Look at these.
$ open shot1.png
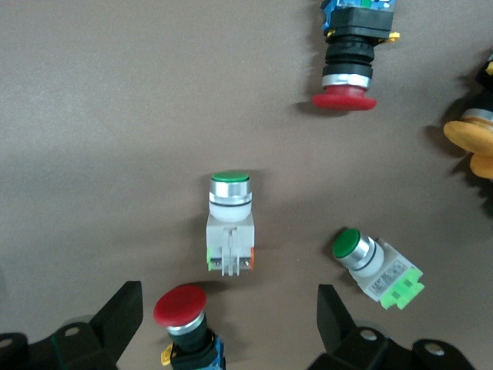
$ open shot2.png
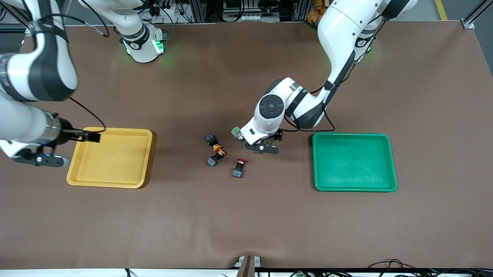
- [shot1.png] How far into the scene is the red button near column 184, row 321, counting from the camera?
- Roughly 202 mm
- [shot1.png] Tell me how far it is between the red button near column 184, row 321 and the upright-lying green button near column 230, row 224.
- Roughly 77 mm
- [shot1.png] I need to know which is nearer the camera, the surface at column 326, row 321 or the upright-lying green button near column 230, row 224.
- The surface at column 326, row 321
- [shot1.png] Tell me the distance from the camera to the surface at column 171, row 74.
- Roughly 192 mm
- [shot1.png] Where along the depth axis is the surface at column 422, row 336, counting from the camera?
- Roughly 256 mm
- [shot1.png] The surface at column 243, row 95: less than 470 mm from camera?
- Yes
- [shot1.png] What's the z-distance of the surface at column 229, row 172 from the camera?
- Roughly 205 mm
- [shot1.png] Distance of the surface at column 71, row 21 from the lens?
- Roughly 180 mm
